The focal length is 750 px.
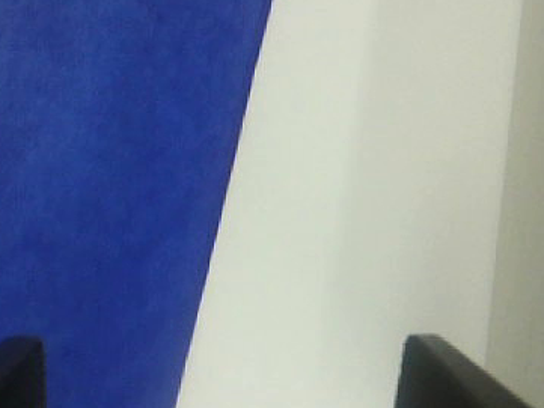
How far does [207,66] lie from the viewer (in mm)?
466

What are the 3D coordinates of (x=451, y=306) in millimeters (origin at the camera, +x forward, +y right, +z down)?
(439, 101, 58)

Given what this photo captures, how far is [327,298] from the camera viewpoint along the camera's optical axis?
44.3 cm

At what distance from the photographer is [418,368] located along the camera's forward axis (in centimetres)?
11.0

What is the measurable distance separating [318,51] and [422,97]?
0.068 metres

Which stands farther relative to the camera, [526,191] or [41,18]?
[41,18]

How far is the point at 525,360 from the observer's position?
1.116 feet

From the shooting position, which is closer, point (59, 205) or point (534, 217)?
point (534, 217)

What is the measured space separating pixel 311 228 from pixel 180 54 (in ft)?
0.445

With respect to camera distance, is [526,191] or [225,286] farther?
[225,286]

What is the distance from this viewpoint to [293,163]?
0.455m

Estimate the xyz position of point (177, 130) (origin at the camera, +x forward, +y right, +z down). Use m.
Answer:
(0.461, -0.059, -0.046)

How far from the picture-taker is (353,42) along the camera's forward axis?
464 millimetres

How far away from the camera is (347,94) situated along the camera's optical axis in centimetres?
45.9

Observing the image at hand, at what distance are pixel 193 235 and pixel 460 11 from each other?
209 mm

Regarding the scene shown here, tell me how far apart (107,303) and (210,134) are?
120 millimetres

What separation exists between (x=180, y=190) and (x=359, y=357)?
0.473 ft

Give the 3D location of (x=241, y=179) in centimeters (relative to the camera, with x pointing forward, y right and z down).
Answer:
(45.6, -1.8, -1.5)

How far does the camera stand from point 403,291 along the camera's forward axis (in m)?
0.441

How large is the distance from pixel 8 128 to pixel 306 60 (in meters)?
0.192

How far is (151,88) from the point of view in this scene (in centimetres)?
46.6
